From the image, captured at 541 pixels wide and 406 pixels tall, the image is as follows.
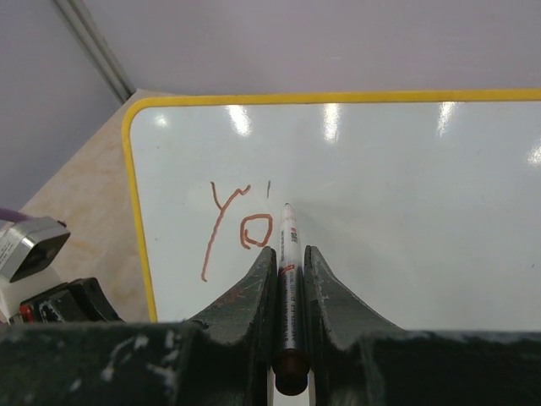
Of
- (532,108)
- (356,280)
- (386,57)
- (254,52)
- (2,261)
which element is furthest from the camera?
(254,52)

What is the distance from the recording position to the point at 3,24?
1.894 ft

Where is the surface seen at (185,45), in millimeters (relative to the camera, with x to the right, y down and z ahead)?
(-138, -258, 613)

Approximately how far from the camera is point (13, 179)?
63.6 cm

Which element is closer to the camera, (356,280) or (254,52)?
(356,280)

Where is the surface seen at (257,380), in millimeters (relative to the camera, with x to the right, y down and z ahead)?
(-2, 34, 70)

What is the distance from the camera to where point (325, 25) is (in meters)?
0.47

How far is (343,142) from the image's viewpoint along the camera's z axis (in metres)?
0.21

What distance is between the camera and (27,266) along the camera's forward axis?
29.3 centimetres

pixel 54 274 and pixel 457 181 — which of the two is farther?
pixel 54 274

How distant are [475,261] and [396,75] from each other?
1.166ft

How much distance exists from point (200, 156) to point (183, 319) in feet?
0.42

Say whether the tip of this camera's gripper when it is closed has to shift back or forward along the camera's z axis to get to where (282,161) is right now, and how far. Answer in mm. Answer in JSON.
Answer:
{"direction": "forward", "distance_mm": 75}

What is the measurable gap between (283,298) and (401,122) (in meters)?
0.13

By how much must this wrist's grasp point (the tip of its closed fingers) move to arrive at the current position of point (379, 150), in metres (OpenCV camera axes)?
(0.052, -0.051, 0.054)

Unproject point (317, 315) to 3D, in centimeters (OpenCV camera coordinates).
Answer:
(1.1, 2.6, 8.4)

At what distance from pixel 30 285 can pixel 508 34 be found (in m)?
0.53

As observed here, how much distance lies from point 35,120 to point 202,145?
547mm

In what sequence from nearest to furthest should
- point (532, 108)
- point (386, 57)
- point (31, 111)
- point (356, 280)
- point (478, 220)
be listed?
point (532, 108)
point (478, 220)
point (356, 280)
point (386, 57)
point (31, 111)

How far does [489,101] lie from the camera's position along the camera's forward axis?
177 mm

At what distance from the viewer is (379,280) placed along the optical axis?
22.4 centimetres

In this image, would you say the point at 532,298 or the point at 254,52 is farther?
the point at 254,52

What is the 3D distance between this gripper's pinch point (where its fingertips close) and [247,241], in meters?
0.10

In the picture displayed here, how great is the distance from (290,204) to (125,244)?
35.1cm

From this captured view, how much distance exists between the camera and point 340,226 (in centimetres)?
22.3

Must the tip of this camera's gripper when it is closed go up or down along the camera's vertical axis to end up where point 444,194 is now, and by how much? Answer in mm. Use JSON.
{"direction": "up", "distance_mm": 26}

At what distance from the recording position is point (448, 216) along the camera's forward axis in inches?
7.85
